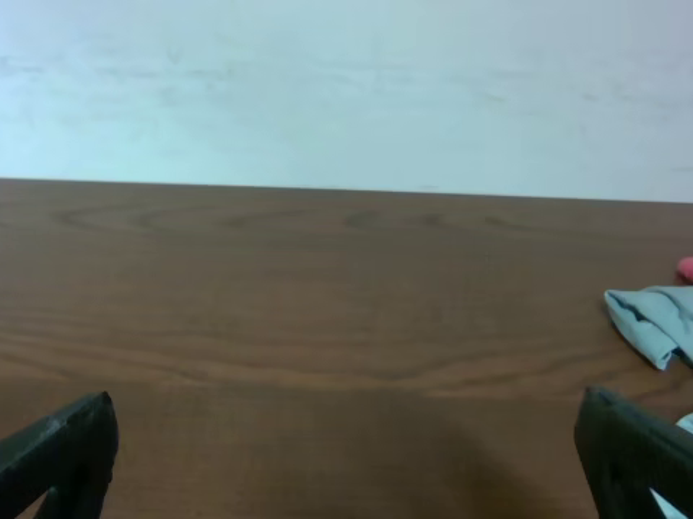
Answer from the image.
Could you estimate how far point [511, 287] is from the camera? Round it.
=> Maybe 17 inches.
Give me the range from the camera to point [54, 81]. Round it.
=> 21 inches from the camera.
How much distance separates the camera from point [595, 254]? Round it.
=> I'd say 19 inches.
